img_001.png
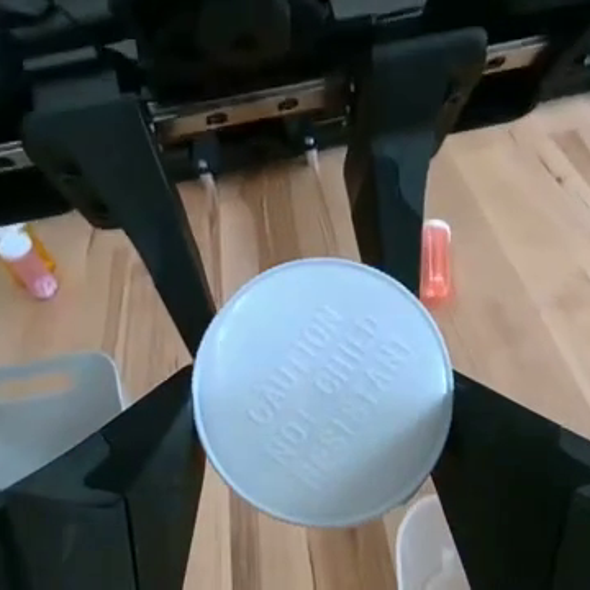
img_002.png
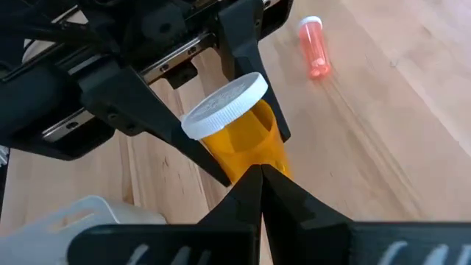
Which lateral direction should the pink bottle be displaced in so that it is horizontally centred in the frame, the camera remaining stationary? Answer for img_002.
left

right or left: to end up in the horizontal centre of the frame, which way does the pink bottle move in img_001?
right

